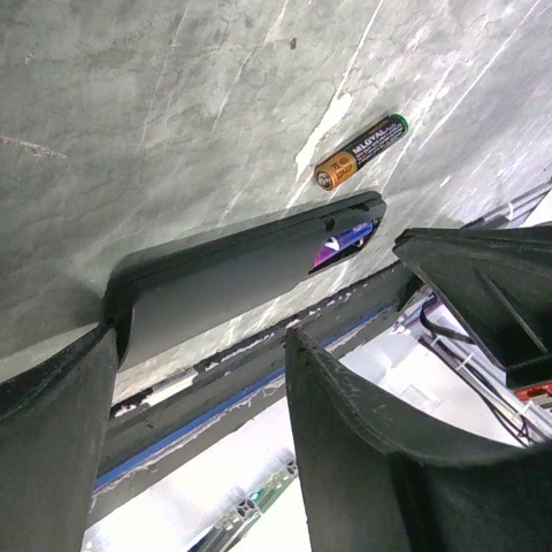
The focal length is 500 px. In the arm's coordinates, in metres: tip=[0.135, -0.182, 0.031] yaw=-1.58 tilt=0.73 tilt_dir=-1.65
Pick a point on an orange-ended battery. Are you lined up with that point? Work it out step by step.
Orange-ended battery: at (388, 131)
Going straight down, the gripper lands at: (169, 306)
Offset right in the picture ~ 0.107 m
Offset up in the picture ~ 0.012 m
Picture right, in the arm's axes = (cos(yaw), sin(yaw)) = (cos(-1.58), sin(-1.58)) = (-0.009, -1.000)
Picture up, in the arm's axes = (-sin(yaw), cos(yaw)) = (1.000, -0.009)
Move = offset right * picture right + offset up * picture up = 0.107 * (-0.009, -1.000) + 0.012 * (1.000, -0.009) = (0.011, -0.107) m
Goal = tip + move = (0.135, -0.182) + (0.011, -0.107) = (0.146, -0.289) m
Distance to move = sqrt(0.011**2 + (-0.107)**2) = 0.108 m
Lined up (within 0.02 m)? 0.108 >= 0.02, so no
